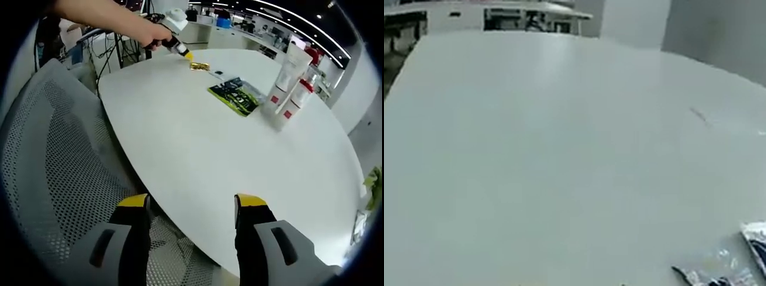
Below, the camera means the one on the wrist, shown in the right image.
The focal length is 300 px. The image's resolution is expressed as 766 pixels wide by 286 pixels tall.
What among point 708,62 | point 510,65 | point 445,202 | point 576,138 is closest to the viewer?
point 445,202

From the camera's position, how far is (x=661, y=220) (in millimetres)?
211

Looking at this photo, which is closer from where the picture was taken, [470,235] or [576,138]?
[470,235]

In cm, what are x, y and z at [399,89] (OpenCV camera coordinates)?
(-22.8, -8.5, 35.1)

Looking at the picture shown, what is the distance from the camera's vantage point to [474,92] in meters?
0.358

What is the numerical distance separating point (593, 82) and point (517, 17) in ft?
12.157

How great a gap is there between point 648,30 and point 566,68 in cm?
248.5

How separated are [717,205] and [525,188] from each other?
6.75 inches

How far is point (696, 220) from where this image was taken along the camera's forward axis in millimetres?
220

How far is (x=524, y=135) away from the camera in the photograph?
277 millimetres

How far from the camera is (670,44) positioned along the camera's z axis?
3.351 metres

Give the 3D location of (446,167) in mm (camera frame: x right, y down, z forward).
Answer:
(-99, 16, 216)

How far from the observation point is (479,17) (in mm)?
1887

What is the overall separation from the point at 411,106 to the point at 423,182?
0.153m

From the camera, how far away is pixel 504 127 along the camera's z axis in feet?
0.941

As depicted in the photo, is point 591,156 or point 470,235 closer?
point 470,235

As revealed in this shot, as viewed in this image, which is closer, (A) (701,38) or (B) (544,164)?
(B) (544,164)

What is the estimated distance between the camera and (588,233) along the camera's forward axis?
0.184 metres

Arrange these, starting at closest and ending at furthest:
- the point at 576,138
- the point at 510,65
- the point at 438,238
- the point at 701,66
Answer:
the point at 438,238
the point at 576,138
the point at 510,65
the point at 701,66

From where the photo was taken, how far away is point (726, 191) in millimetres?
272

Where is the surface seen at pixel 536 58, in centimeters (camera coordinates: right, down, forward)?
(-6.6, -16.3, 55.2)

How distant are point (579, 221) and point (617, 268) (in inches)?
1.65

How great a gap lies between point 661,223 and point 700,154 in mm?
154
